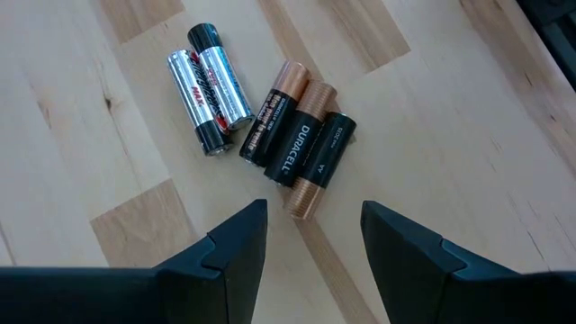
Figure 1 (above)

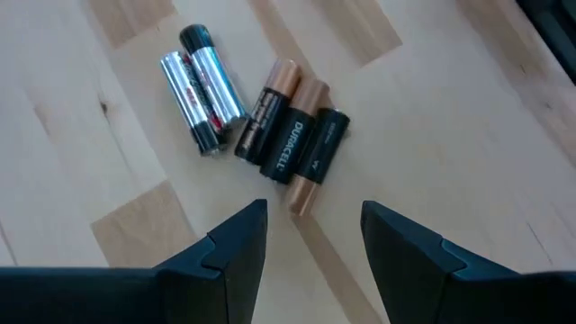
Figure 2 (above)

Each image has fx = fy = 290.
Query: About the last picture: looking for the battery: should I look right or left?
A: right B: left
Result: B
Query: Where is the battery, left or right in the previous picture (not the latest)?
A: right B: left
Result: B
